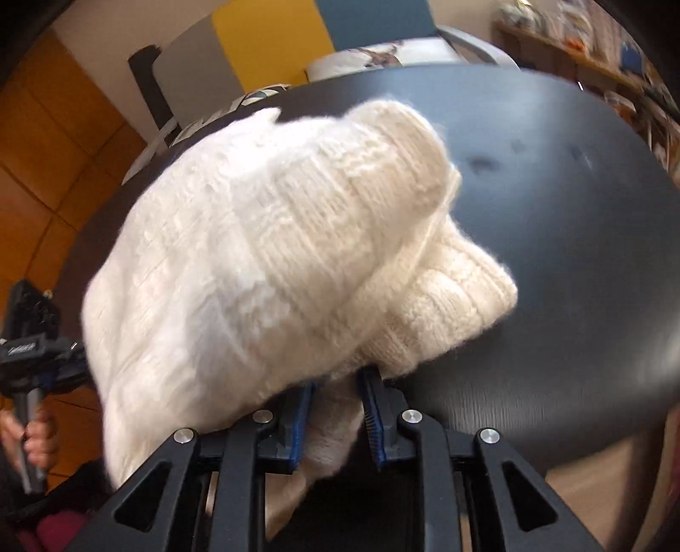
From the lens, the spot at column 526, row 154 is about 16 cm away.
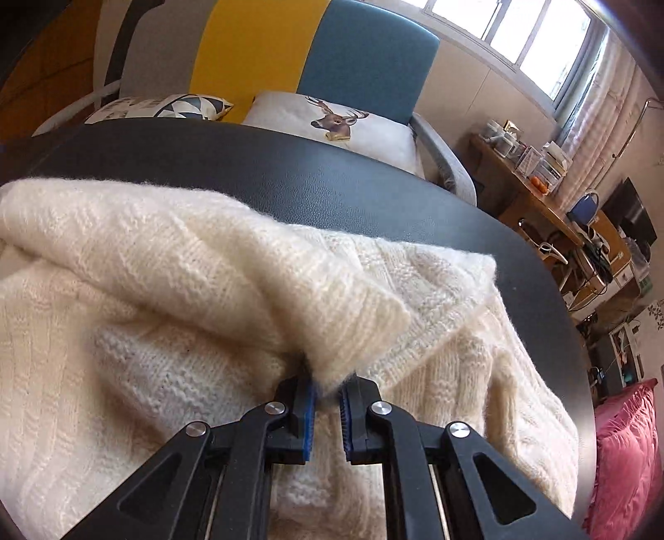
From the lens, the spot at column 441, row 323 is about 13 cm away.
